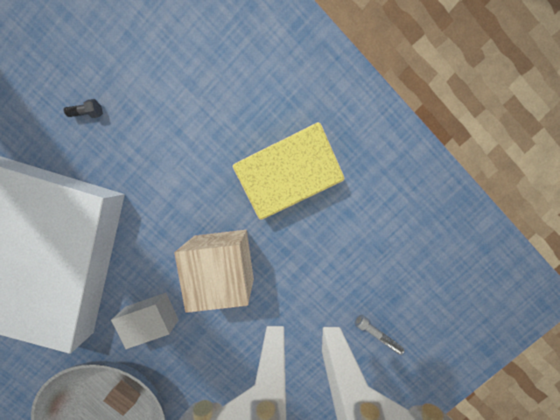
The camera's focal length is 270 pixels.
If I'm looking through this camera, how far away is the bolt @ <377, 333> in meters? Number only.
=> 0.304
Tell me the distance between the bolt @ <377, 333> and the box @ <52, 254>. [meters] Number only.
=> 0.348
The spot at <30, 132> vs the spot at <521, 7>: is the first one farther from the camera? Return a boolean.
=> false
Given the box @ <52, 254> and the bowl @ <90, 393>, return the one farther from the camera.
=> bowl
How far does the camera sit from the block @ <145, 320> in meters? Number only.
=> 0.284
At what distance from the camera does the sponge @ <289, 171> appear in meters? Number only.
=> 0.259
From the camera, how far is the spot at <186, 317> in meters? Number only.
=> 0.313
Give me the depth of the spot at <151, 151>. [meters] Number only.
=> 0.282
